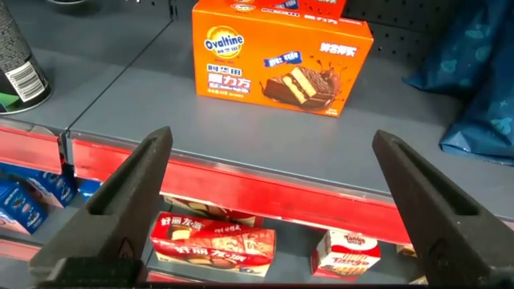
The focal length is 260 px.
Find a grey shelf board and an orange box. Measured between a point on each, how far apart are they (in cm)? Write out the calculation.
Grey shelf board: pixel (303, 145), depth ~ 28.1 cm
Orange box: pixel (281, 57), depth ~ 26.8 cm
Offset across the image ~ 9.4 cm
Depth offset = 28.1 - 26.8 = 1.3 cm
Total distance = sqrt(offset across the image**2 + depth offset**2) = sqrt(9.4**2 + 1.3**2) = 9.5 cm
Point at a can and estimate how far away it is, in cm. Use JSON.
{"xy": [26, 88], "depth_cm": 25.8}
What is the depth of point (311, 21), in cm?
25.2
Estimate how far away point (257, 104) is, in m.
0.316
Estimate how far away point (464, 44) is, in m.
0.355
